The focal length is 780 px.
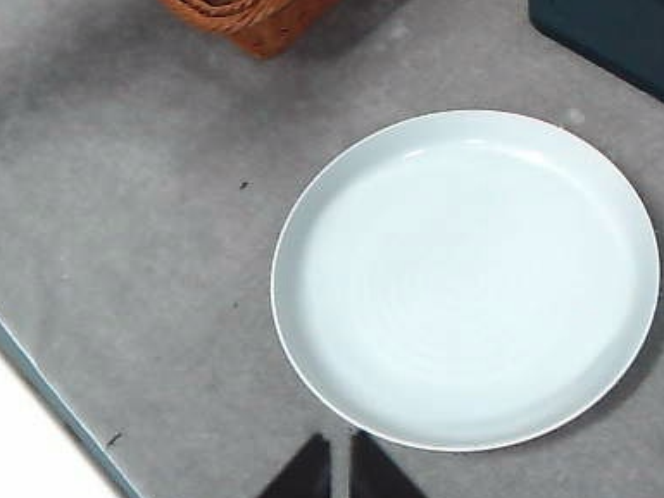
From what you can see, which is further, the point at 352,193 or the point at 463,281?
the point at 352,193

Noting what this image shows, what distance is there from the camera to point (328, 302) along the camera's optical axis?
401 mm

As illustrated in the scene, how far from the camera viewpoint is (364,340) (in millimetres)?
387

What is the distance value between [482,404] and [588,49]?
0.694 feet

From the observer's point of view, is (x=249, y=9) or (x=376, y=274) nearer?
(x=376, y=274)

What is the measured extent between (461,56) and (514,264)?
14.5 cm

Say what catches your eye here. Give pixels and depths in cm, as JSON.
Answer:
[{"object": "plate", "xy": [464, 276], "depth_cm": 39.1}]

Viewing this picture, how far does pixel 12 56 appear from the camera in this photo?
1.829 feet

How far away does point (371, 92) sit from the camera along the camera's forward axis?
46.7cm

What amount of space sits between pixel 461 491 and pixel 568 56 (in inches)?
9.95

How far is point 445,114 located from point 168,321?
7.42 inches

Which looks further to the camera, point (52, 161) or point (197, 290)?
point (52, 161)

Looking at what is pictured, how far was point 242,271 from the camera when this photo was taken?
0.43m

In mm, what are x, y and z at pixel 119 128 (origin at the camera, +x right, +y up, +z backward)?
(-136, 77, -501)

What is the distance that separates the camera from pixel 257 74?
0.49 meters

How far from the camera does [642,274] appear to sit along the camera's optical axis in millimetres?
363

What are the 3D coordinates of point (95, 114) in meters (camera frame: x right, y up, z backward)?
(-0.154, 0.088, -0.512)

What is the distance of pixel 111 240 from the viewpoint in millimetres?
459
